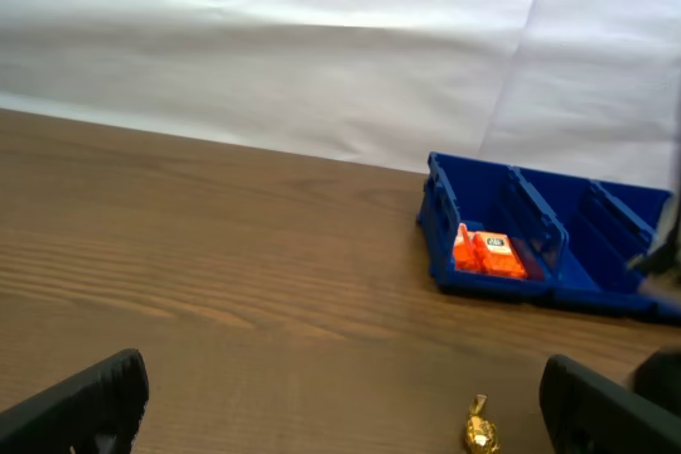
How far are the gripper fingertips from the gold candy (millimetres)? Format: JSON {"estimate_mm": 209}
